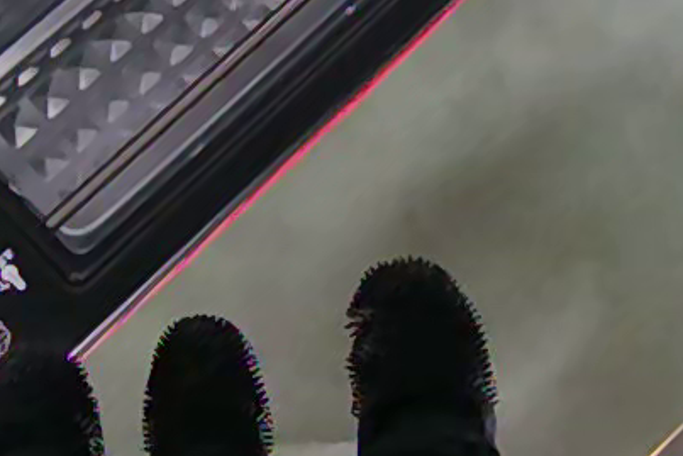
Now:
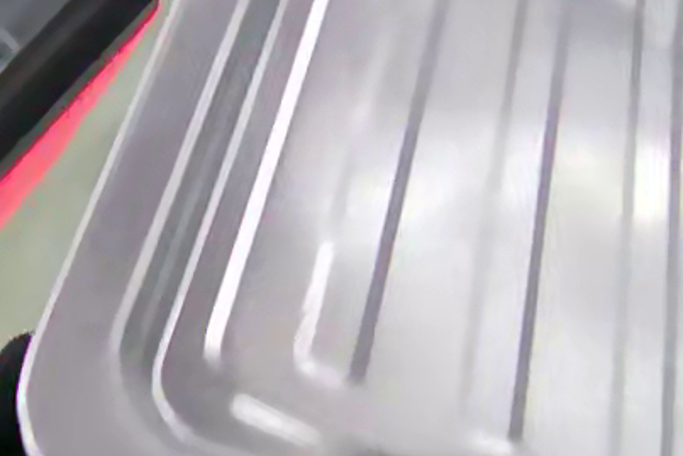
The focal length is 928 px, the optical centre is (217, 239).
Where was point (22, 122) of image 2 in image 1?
out of view
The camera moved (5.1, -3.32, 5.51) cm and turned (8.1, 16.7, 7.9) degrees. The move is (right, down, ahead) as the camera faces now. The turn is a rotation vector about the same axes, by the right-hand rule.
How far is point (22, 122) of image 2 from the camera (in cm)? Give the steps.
Match in image 1: out of view, so can't triangulate
Depth by eye ≈ 26.0 cm
